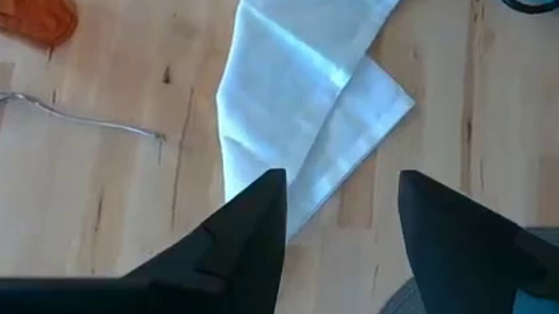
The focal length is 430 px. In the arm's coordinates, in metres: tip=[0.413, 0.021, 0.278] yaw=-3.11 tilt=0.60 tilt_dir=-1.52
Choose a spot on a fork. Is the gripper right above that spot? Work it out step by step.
Fork: at (58, 115)
Where the gripper would land: (317, 216)
Offset right in the image: about -0.244 m
Offset up in the image: about 0.092 m
Image right, in the arm's axes = (cos(yaw), sin(yaw)) = (cos(-3.11), sin(-3.11)) = (-1.000, -0.032)
Image up, in the arm's axes = (-sin(yaw), cos(yaw)) = (0.032, -1.000)
Move = offset right * image right + offset up * image up = -0.244 * (-1.000, -0.032) + 0.092 * (0.032, -1.000) = (0.247, -0.084) m
New position = tip + move = (0.413, 0.021) + (0.247, -0.084) = (0.660, -0.063) m
Distance to move = sqrt(0.247^2 + (-0.084)^2) = 0.261 m
Lined up (within 0.02 m)? 0.261 >= 0.02, so no
